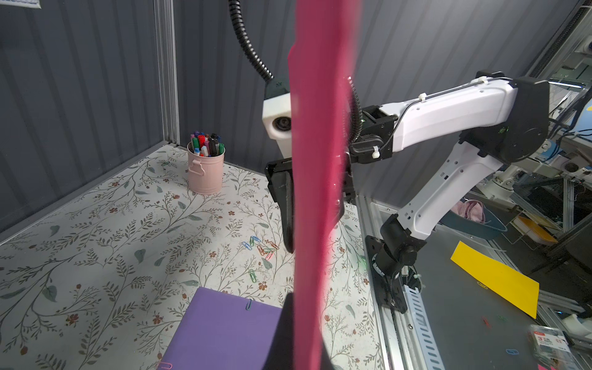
viewer distance to the blue clip at (248, 304) (metres):
0.393
viewer distance to the point at (455, 147) (metres):
0.415
viewer distance to the point at (70, 249) (metres):
0.383
viewer distance to the point at (63, 55) (metres):
0.406
